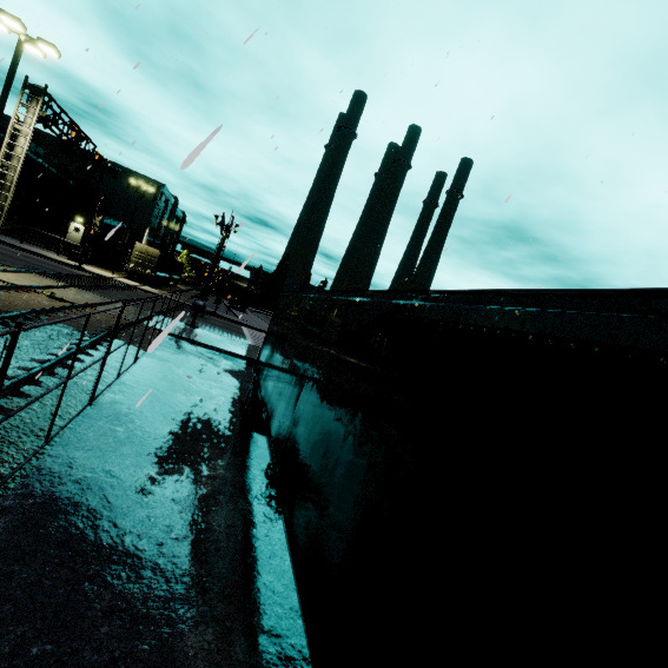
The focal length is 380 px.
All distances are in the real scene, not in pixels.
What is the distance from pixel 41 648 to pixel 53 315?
12825mm

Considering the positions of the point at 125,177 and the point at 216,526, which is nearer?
the point at 216,526

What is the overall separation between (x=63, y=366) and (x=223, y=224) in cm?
3024

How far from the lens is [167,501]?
19.6 ft

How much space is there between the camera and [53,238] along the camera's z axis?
1752 inches

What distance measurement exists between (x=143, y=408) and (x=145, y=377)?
97.0 inches

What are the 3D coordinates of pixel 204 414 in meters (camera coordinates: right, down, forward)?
(-3.56, 2.24, 10.44)

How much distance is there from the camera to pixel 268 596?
4.70m

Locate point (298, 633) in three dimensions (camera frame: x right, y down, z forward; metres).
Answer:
(-0.41, 3.52, 4.30)

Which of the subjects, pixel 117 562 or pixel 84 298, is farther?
pixel 84 298

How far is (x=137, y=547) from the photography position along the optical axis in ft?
15.6

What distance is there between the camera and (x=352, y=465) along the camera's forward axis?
3.15 metres

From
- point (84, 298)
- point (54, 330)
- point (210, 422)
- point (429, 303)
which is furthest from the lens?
point (84, 298)

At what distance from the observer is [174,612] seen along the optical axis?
13.3ft

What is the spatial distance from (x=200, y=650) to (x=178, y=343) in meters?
15.1

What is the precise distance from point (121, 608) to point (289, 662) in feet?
6.04

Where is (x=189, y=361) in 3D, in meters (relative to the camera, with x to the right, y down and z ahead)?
(-5.67, 1.11, 14.98)

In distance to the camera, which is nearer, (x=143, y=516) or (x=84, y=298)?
(x=143, y=516)

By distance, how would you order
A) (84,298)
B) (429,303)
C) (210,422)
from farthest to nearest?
(84,298) → (210,422) → (429,303)

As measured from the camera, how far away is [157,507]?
569cm

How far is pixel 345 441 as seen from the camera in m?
3.48

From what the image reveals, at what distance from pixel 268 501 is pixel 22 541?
12.3 feet

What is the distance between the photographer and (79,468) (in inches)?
216
